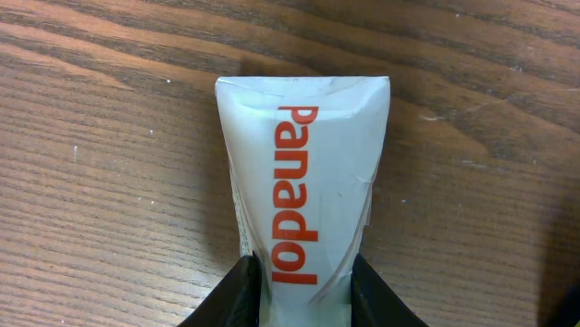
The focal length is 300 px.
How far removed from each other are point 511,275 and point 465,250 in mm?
21

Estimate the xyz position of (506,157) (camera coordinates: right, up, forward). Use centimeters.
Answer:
(8.2, 0.2, 11.1)

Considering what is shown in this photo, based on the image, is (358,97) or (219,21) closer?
(358,97)

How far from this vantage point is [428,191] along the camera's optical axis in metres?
0.113

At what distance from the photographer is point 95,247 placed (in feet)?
0.400

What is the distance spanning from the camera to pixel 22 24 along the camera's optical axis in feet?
0.381

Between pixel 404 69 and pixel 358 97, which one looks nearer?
pixel 358 97

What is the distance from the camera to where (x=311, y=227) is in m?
0.081

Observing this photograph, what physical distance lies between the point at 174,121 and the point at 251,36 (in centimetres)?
4.4

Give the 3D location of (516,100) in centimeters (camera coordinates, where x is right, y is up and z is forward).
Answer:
(8.4, 2.3, 10.9)

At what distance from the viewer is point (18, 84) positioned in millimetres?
118

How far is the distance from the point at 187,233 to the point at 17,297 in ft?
0.254

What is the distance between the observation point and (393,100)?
11.1cm

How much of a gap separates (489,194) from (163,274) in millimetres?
132

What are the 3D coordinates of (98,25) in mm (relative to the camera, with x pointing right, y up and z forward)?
(-73, 53, 115)

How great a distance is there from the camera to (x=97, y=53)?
0.116 m

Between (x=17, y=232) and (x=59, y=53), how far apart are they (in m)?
0.075

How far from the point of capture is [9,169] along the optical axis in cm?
12.1

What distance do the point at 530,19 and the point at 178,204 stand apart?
148mm

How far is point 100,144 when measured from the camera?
118 millimetres
